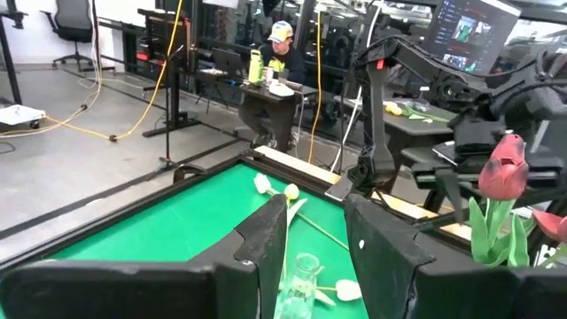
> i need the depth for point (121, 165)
2.32 m
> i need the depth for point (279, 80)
2.44 m
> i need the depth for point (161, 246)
0.51 m
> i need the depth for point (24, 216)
1.63 m
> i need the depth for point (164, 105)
3.65 m
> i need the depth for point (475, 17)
1.05 m
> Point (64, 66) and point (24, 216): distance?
3.70 m
